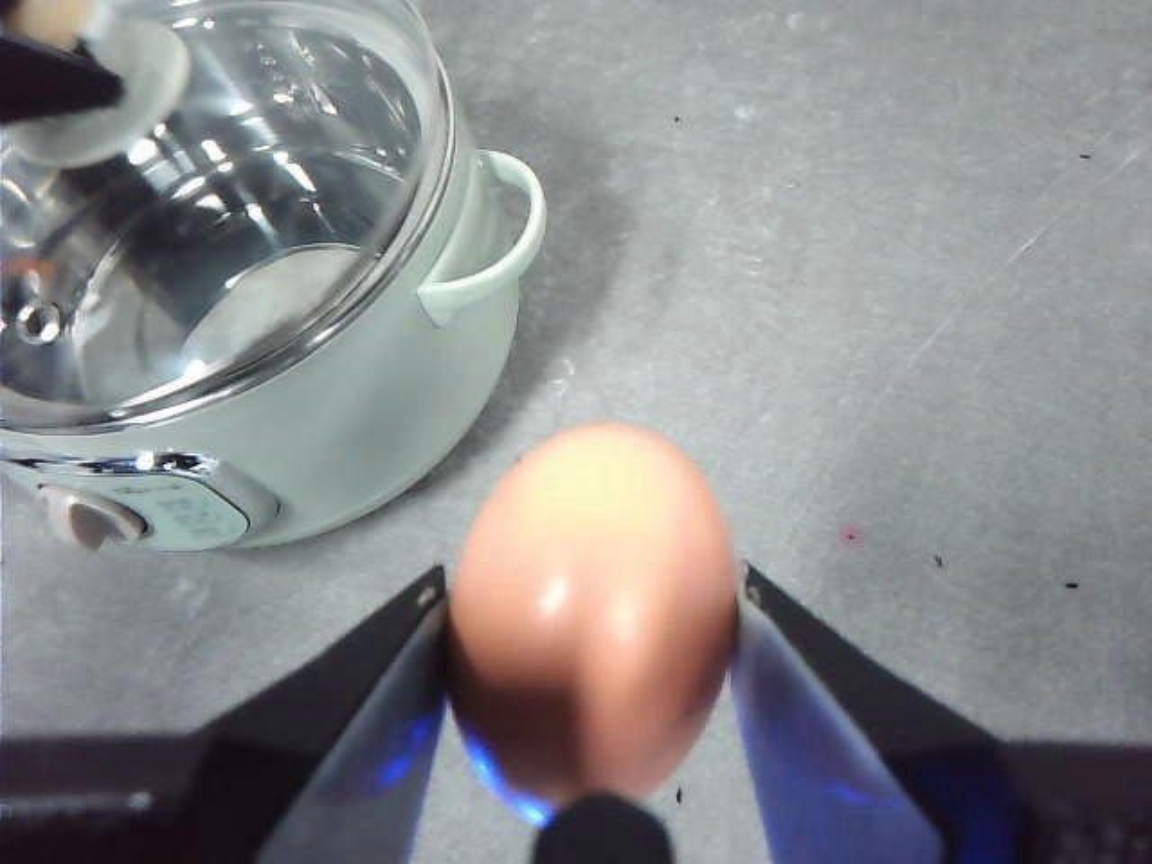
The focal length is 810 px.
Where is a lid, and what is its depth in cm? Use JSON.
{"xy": [198, 225], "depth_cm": 42.4}
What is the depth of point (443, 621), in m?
0.11
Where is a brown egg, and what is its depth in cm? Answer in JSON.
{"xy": [594, 594], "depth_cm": 10.0}
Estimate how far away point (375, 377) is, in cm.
30.8
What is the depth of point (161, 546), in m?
0.34
